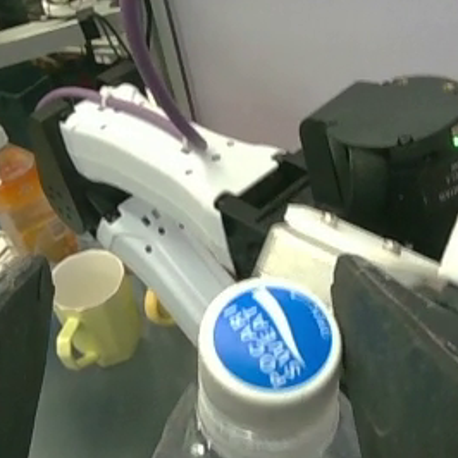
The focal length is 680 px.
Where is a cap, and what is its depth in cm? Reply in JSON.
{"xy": [269, 340], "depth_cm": 13.6}
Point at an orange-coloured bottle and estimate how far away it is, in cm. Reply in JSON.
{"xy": [9, 186], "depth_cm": 79.9}
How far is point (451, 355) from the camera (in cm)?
8.5
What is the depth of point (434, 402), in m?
0.082
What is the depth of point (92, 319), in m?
0.675
